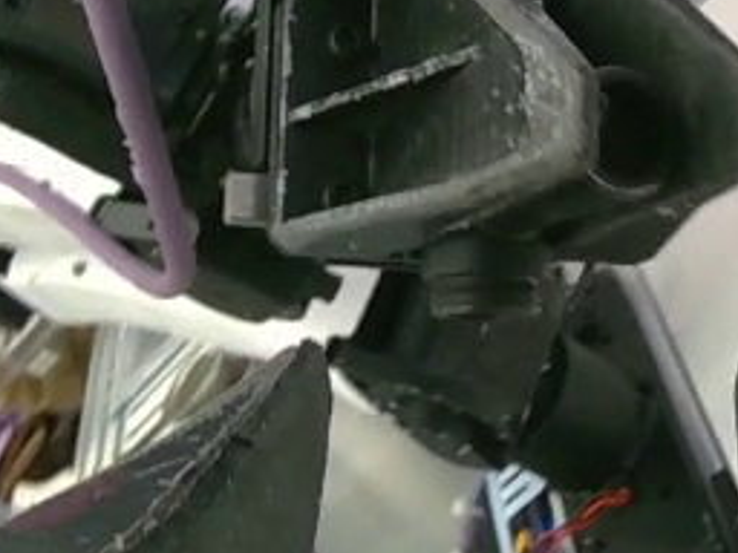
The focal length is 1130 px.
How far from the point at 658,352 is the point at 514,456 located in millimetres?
96

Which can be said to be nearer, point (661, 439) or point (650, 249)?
point (650, 249)

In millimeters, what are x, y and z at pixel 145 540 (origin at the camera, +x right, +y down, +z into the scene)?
(-16, 20, 89)

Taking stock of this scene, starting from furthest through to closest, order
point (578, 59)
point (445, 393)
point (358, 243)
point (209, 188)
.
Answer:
point (445, 393) > point (209, 188) > point (358, 243) > point (578, 59)

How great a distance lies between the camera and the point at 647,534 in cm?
47.9

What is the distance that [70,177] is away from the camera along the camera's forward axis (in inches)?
16.09

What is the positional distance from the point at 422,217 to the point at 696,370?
36.5 centimetres

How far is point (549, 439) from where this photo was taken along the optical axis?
481 mm

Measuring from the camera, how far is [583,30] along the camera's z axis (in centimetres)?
20.1

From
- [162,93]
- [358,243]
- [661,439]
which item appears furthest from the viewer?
[661,439]

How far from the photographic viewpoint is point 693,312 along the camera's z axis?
1.750 ft

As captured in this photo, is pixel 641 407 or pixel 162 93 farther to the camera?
pixel 641 407

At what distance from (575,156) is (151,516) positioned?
2.99 inches

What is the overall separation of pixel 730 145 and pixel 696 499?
0.340 m

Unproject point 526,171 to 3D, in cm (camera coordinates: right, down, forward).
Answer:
(2.2, -1.5, 15.5)

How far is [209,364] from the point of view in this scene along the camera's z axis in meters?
0.883

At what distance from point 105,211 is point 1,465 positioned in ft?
4.350

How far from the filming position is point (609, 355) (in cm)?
54.7

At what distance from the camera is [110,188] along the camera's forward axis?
39.2 cm

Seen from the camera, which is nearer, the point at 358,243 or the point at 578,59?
the point at 578,59

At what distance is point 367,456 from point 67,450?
101.3 cm

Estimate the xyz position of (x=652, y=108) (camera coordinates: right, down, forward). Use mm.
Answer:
(44, -26, 171)

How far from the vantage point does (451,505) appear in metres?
0.617
